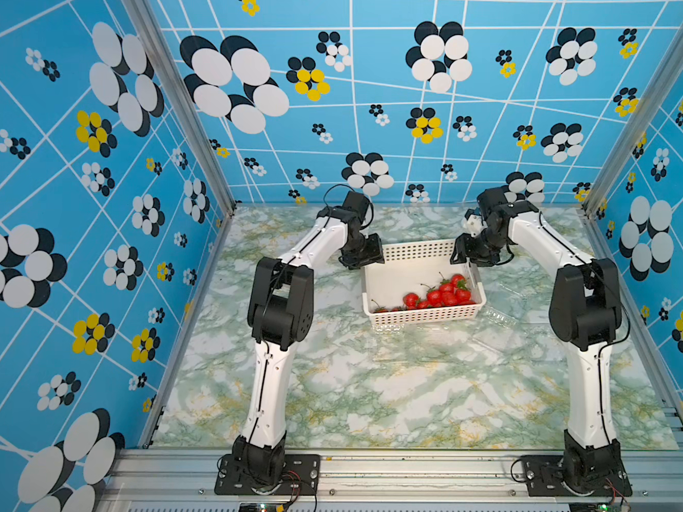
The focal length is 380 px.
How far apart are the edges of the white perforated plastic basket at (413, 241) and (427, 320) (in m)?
0.22
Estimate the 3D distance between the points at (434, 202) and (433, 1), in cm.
59.6
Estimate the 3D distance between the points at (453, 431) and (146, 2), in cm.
112.2
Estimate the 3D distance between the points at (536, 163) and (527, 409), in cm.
68.2
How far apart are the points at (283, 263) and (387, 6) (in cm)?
60.6
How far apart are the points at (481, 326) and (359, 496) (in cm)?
46.4
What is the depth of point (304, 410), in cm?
83.8
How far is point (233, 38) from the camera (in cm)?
86.8
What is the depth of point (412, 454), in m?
0.79
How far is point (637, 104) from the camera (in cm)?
98.8
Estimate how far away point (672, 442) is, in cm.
79.4
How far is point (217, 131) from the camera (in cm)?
104.9
